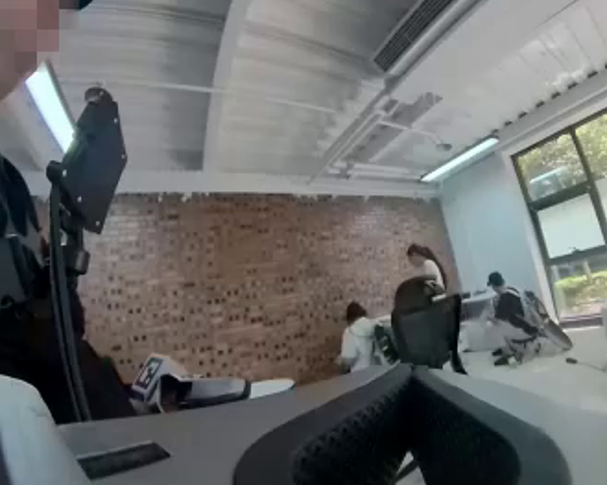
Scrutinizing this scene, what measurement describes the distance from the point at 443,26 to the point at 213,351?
5493 mm

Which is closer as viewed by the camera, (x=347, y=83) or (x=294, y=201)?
(x=347, y=83)

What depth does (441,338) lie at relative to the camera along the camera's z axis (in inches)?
84.77

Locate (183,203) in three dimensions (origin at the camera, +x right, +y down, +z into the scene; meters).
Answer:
(-2.119, -0.640, 5.001)

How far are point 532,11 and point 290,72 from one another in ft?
9.744

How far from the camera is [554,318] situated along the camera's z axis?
4.415m

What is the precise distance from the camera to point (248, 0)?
2097mm

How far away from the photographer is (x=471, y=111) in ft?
13.869

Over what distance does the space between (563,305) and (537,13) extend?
5972mm

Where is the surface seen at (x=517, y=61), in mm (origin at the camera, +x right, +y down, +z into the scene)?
(3066, -2815, 2831)

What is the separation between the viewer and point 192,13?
239.3 cm

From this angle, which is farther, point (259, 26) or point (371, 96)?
point (371, 96)

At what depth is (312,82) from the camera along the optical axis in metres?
3.542

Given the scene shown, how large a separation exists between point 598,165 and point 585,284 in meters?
2.664

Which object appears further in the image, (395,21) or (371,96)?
(371,96)

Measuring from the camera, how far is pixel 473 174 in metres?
6.033

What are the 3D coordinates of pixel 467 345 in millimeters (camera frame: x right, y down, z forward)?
(3544, 2474, 5373)

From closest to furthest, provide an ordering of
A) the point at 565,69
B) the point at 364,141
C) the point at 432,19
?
the point at 432,19 → the point at 565,69 → the point at 364,141

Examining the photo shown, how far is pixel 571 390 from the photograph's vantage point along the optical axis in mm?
2247

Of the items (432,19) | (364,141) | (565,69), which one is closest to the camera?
(432,19)

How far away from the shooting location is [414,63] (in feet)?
8.701

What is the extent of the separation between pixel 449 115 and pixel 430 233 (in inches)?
133.04

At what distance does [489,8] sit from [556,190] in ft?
15.804
